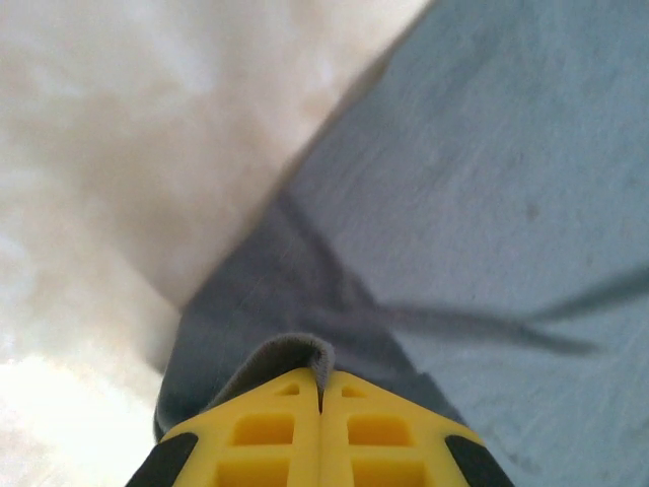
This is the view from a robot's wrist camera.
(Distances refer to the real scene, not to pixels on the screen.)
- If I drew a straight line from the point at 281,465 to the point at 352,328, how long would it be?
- roughly 110 millimetres
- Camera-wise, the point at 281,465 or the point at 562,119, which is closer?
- the point at 281,465
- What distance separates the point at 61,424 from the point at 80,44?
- roughly 109 millimetres
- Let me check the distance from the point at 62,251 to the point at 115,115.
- roughly 41 millimetres
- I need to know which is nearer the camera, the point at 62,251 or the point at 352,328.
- the point at 62,251
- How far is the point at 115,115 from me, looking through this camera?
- roughly 110 millimetres
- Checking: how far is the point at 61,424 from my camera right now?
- roughly 119 millimetres
